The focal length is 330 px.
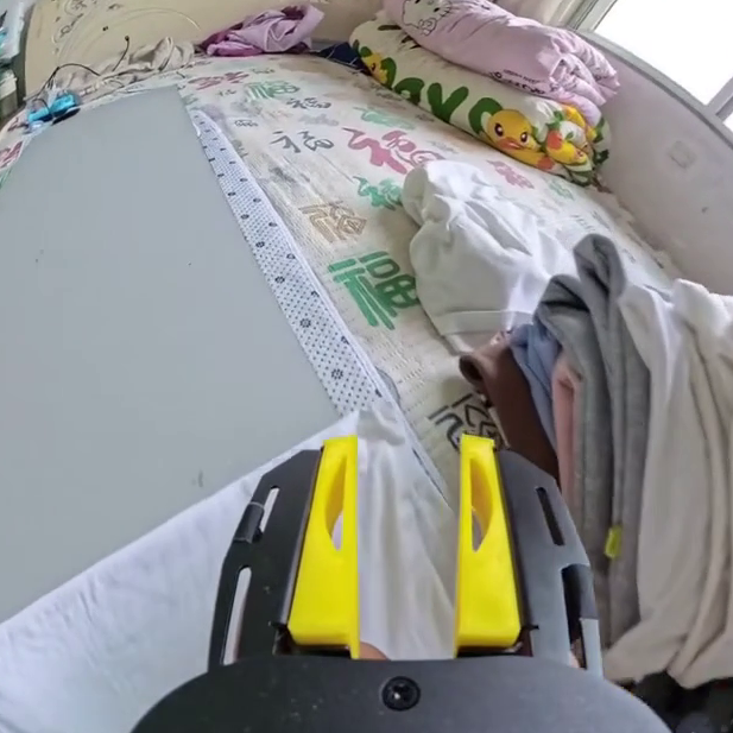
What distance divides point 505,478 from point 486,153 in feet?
3.090

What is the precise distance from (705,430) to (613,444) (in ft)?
0.231

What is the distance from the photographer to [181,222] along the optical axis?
1.173ft

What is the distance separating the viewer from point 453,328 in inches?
13.48

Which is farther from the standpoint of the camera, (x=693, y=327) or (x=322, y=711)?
(x=693, y=327)

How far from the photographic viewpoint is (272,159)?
486 millimetres

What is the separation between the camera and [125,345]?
25.1cm

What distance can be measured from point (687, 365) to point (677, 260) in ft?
4.105

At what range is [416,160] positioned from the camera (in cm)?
59.6

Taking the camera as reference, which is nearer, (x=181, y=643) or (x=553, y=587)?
(x=553, y=587)

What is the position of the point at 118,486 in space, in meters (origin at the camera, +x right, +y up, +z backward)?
(-0.182, -0.076, -0.194)

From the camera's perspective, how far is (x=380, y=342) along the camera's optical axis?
0.326 metres

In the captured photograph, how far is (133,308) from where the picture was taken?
0.902 feet

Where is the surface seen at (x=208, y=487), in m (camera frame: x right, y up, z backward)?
(-0.112, -0.079, -0.209)

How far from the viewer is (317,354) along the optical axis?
0.975ft

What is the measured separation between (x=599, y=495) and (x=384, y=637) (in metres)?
0.194

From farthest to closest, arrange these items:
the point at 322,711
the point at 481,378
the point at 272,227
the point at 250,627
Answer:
the point at 272,227
the point at 481,378
the point at 250,627
the point at 322,711

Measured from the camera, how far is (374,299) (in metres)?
0.355

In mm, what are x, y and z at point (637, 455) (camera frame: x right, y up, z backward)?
(181, -53, -170)

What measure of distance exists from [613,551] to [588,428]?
98 millimetres

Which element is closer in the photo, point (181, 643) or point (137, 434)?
point (181, 643)

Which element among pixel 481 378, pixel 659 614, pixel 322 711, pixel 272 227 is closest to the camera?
pixel 322 711

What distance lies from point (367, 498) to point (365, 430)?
5.4 centimetres
